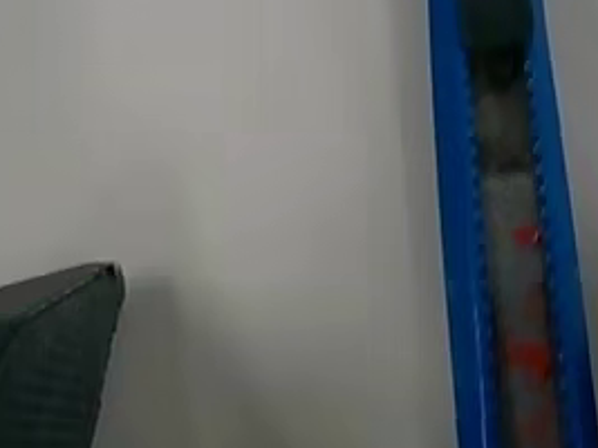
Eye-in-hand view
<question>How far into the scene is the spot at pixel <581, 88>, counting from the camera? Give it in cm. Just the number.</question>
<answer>12.3</answer>
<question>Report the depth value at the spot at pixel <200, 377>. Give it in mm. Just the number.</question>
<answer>112</answer>
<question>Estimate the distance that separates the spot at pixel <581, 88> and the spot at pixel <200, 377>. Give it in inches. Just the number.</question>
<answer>2.6</answer>
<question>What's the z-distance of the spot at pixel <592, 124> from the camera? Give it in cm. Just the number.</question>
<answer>12.0</answer>
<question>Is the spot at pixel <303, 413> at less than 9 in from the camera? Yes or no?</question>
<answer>Yes.</answer>
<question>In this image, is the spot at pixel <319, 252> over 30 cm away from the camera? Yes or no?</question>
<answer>No.</answer>
